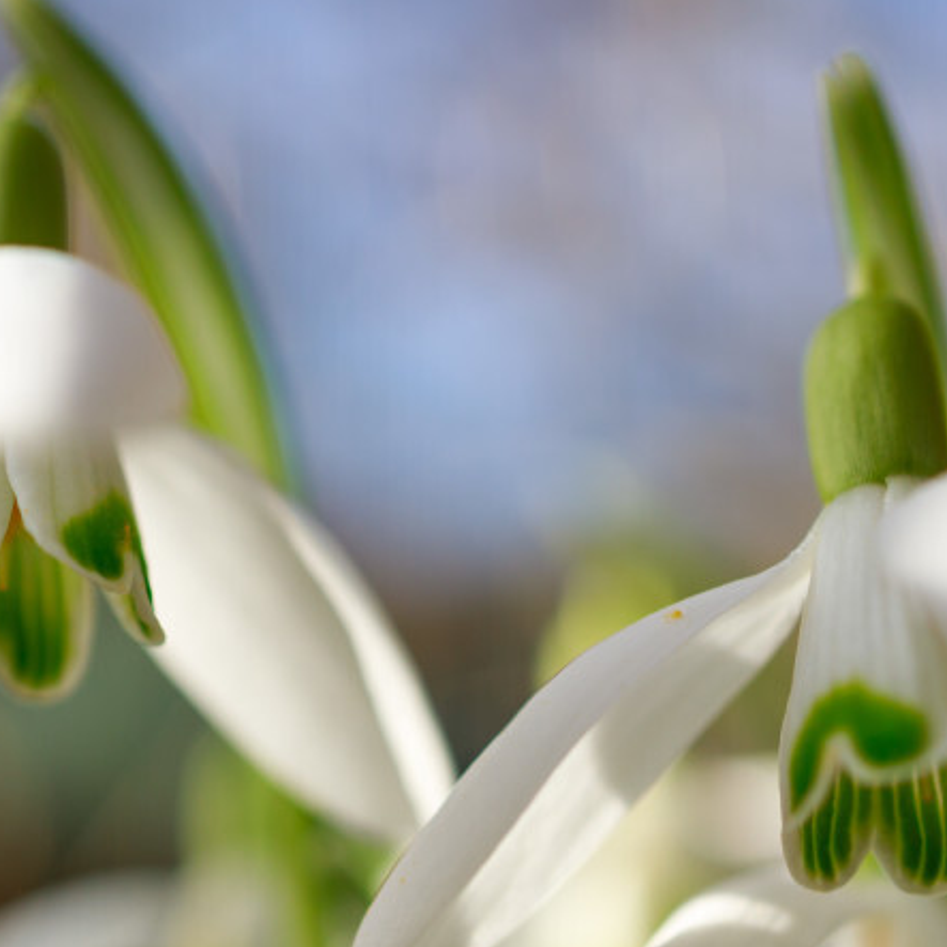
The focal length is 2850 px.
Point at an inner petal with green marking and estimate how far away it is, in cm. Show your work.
Position in the image: (881, 725)
Edge pixels: (847, 490), (905, 890)
Span in the image = √((905 - 847)² + (890 - 490)²) = 404 px
True span ≈ 1.4 cm
Depth = focal length × true span / span in the image = 2850 × 1.4 / 404 = 9.9 cm
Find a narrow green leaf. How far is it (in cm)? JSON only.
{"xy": [152, 221], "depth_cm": 11.1}
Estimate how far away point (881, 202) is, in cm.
10.0
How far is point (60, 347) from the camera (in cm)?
9.6
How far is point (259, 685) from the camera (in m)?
0.106
